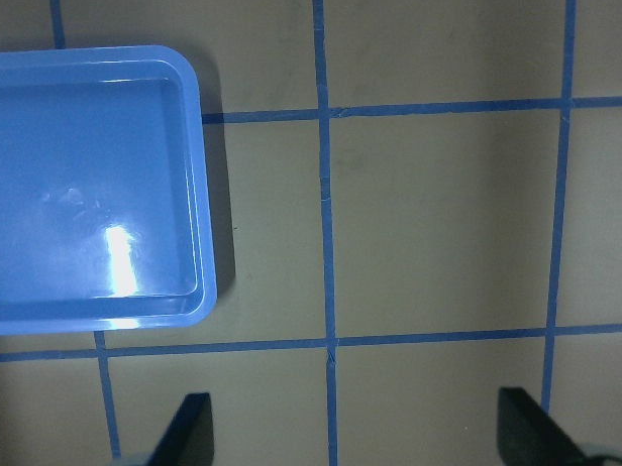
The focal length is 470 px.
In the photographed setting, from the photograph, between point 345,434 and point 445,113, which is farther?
point 345,434

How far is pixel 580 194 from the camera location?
469mm

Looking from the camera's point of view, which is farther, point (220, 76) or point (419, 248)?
point (419, 248)

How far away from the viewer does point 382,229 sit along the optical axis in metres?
0.476

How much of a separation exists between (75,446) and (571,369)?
22.02 inches

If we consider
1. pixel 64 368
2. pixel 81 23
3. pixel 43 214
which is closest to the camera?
pixel 81 23

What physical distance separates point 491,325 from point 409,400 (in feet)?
0.404

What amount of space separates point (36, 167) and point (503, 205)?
46.6cm

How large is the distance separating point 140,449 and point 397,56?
50.2 cm

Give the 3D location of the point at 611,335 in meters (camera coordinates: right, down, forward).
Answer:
(0.328, 0.112, 0.502)

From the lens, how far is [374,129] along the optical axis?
45.5 cm

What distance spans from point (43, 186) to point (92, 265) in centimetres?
9.1

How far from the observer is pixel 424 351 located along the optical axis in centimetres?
50.5

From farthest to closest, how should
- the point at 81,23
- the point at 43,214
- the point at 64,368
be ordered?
1. the point at 64,368
2. the point at 43,214
3. the point at 81,23

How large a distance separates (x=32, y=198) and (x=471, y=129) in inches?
17.28

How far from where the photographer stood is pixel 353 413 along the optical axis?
52.1 centimetres

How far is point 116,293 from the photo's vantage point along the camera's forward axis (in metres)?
0.489

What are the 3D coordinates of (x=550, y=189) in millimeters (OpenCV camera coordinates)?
(243, -45, 468)

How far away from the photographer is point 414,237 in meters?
0.478

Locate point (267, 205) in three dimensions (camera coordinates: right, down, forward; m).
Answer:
(-0.044, -0.028, 0.471)

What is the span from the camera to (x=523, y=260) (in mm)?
484

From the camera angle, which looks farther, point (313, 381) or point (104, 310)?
point (313, 381)

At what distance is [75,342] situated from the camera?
501 millimetres
